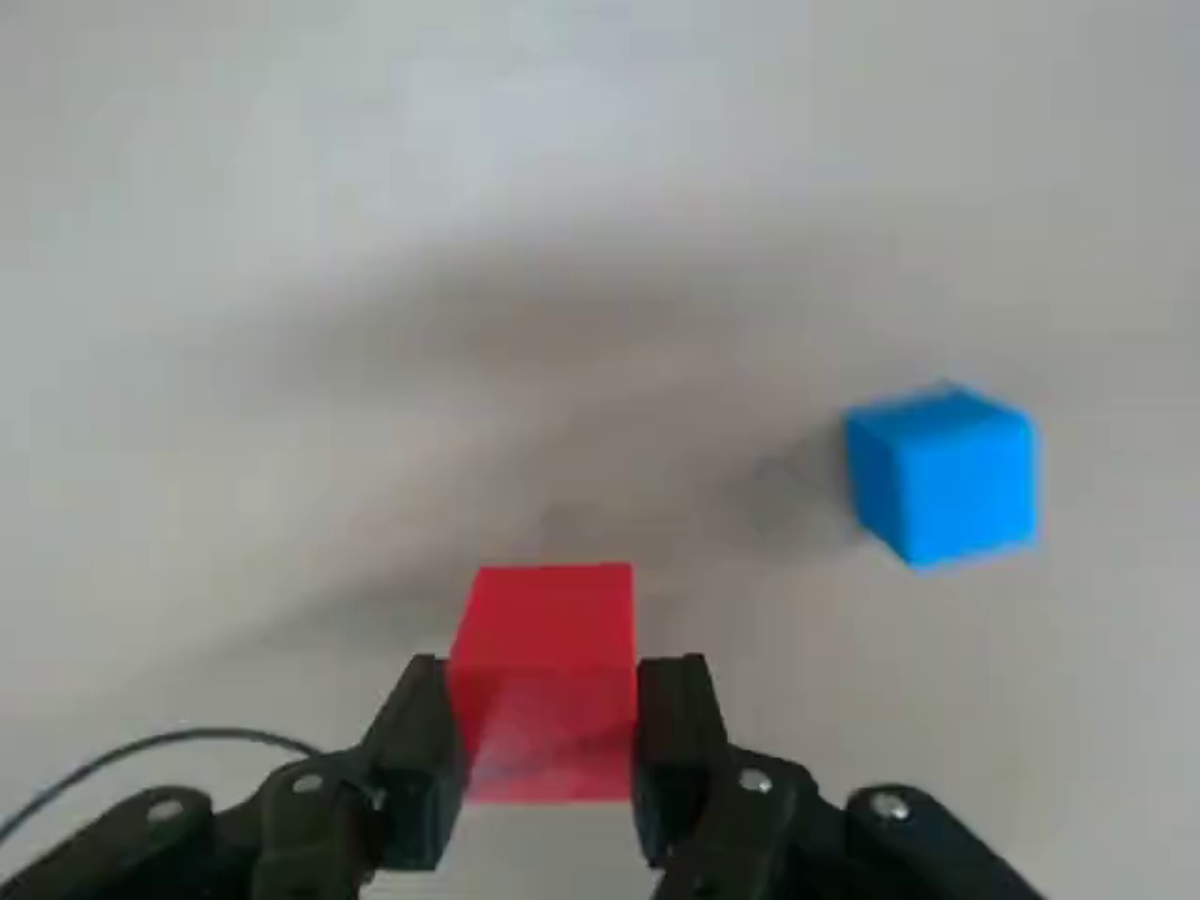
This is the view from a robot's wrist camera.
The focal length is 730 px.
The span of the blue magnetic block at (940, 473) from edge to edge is 0.051 m.
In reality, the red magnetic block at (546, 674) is 0.031 m wide.
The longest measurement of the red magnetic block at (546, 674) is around 0.044 m.
